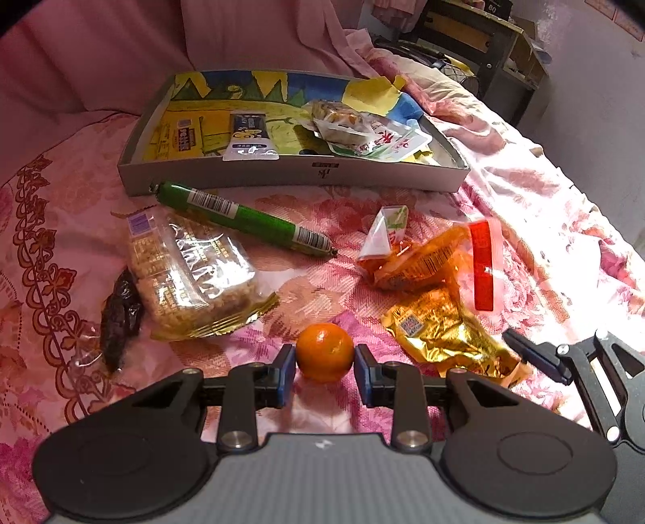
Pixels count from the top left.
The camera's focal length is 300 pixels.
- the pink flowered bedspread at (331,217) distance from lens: 25 centimetres.
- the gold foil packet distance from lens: 18 centimetres.
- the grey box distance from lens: 24 centimetres.
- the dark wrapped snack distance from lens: 15 centimetres.
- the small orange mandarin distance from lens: 14 centimetres.
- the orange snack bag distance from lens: 20 centimetres.
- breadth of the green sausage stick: 2 centimetres.
